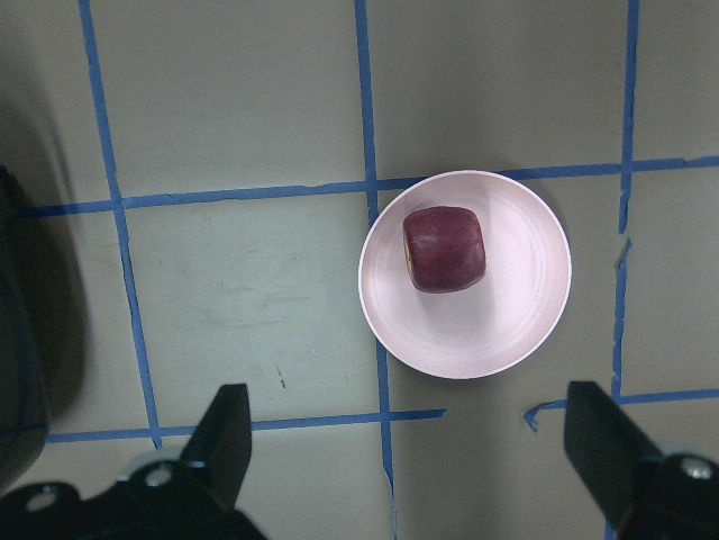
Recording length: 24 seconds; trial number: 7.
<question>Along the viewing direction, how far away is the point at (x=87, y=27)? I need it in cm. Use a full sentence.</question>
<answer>Seen from the camera, the point at (x=87, y=27) lies at a depth of 45.6 centimetres.</answer>
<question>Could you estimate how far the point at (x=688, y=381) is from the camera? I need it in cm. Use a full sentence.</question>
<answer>From the look of it, the point at (x=688, y=381) is 54.0 centimetres from the camera.</answer>
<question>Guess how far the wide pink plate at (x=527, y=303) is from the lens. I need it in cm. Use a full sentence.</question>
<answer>Measured from the camera, the wide pink plate at (x=527, y=303) is 50.8 centimetres away.</answer>
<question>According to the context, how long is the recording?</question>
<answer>The recording is 24 seconds long.</answer>
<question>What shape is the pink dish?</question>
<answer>Round</answer>
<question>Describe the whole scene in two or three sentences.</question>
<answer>A pale pink plate holding a dark red, blocky item sits on a beige surface marked with a grid of blue lines. Black gripper fingers reach in from the bottom corners, and a dark curved object is at the left edge.</answer>
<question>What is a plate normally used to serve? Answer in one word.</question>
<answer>Food</answer>
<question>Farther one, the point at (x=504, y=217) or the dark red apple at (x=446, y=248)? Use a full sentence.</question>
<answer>For the point at (x=504, y=217) versus the dark red apple at (x=446, y=248), the deeper object is the point at (x=504, y=217).</answer>
